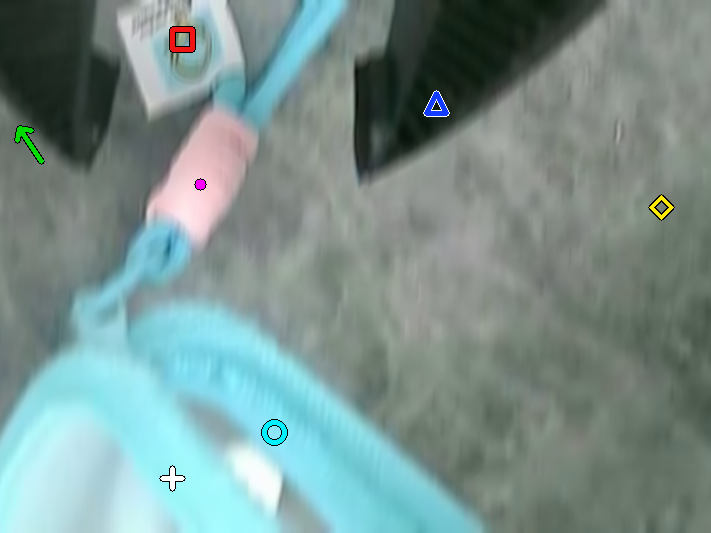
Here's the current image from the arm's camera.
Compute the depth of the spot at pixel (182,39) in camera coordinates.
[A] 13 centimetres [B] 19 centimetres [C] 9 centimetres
[B]
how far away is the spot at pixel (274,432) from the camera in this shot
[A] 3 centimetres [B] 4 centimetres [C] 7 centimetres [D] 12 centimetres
[D]
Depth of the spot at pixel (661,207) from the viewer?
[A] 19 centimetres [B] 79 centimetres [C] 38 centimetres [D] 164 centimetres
[A]
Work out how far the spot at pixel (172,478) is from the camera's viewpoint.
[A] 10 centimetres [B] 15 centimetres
[A]
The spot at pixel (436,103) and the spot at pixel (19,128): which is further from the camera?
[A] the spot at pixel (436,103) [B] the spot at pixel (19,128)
[B]
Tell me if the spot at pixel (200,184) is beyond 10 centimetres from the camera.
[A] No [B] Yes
[B]
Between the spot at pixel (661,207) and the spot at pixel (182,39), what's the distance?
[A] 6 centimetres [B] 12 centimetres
[B]
